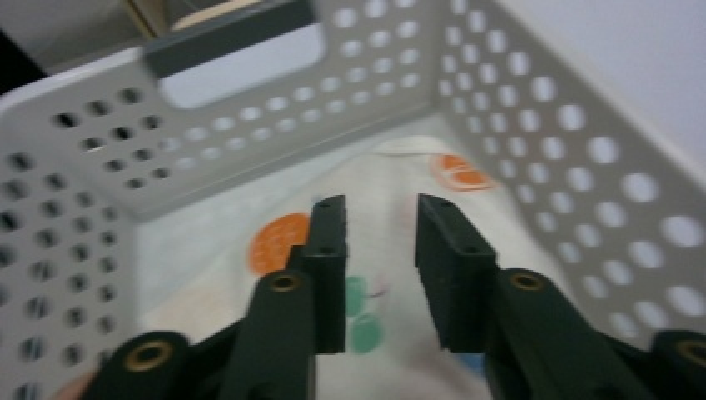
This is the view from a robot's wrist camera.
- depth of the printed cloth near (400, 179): 0.19 m.
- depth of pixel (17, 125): 0.15 m.
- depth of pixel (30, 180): 0.15 m.
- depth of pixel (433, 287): 0.09 m.
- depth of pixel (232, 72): 0.27 m.
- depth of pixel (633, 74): 0.22 m.
